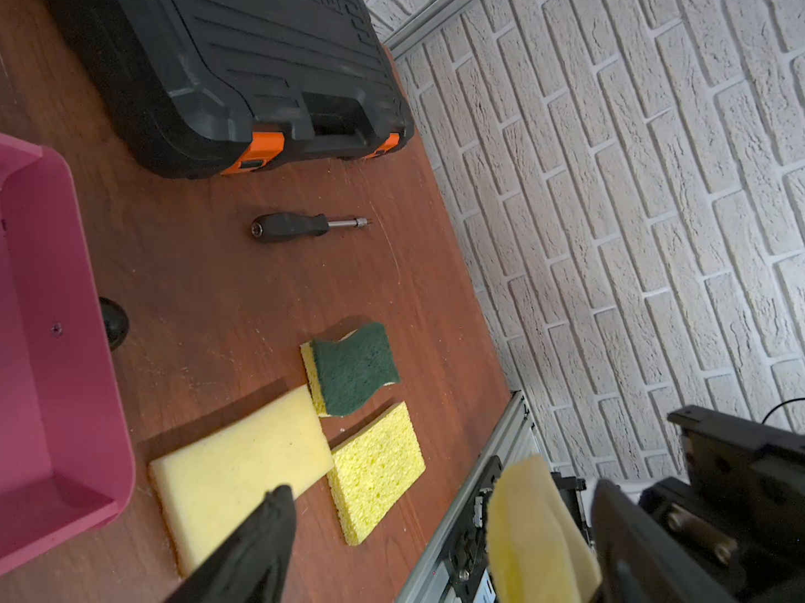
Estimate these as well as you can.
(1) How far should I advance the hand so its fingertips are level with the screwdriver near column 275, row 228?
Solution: 26.3 cm.
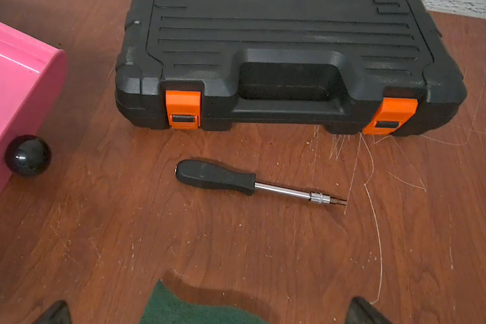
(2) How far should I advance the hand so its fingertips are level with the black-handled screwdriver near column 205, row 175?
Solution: 19.9 cm.
